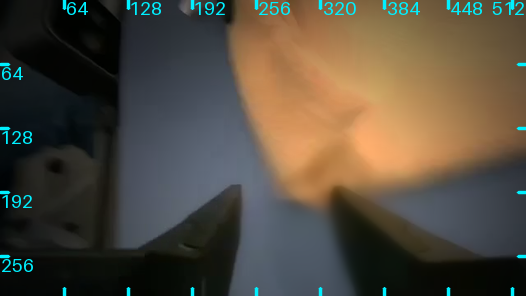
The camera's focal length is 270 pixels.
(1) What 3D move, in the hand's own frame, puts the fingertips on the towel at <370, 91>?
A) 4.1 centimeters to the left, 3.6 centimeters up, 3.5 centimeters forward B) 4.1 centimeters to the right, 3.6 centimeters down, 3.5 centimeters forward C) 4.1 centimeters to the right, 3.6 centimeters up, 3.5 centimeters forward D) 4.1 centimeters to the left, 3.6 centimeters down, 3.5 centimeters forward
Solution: C
